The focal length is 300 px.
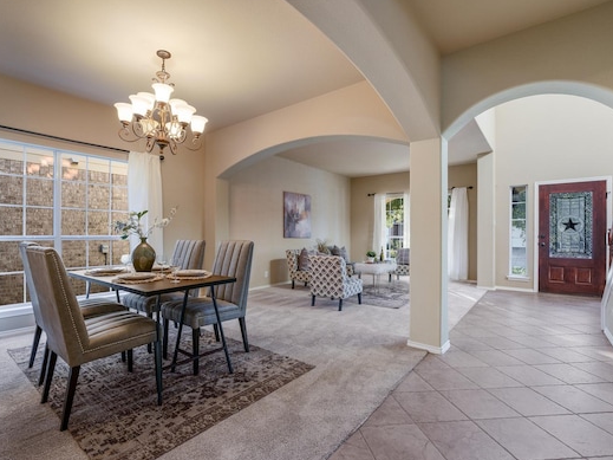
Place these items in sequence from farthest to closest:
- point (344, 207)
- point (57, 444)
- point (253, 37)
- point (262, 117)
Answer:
point (344, 207) > point (262, 117) > point (253, 37) > point (57, 444)

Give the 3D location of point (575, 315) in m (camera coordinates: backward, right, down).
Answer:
(-4.47, 3.65, 1.17)

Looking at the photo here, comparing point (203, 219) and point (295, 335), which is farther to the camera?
point (203, 219)

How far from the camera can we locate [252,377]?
7.45 feet

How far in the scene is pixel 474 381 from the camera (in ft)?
7.86

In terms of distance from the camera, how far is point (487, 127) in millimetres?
5817

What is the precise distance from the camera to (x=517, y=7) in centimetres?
238

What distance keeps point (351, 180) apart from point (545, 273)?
508 centimetres

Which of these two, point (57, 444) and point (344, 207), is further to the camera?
point (344, 207)

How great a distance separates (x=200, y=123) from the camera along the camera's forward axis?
286 cm

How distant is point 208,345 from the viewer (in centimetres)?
291

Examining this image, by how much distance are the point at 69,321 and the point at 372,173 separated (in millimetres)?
8030

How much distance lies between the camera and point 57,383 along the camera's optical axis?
6.67 feet

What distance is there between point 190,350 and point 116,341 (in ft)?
3.67

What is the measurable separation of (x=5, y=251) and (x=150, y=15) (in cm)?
326

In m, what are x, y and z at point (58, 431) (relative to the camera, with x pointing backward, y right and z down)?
(-1.54, -1.39, 1.13)

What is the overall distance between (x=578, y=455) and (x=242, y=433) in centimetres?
170

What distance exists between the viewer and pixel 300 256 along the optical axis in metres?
6.10

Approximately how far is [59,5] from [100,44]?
0.45 m

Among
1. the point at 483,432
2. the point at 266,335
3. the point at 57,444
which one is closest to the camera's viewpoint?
the point at 57,444

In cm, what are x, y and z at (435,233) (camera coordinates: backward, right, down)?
(-295, 118, 4)

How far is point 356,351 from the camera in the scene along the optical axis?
2.89 m

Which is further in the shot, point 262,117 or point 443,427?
point 262,117
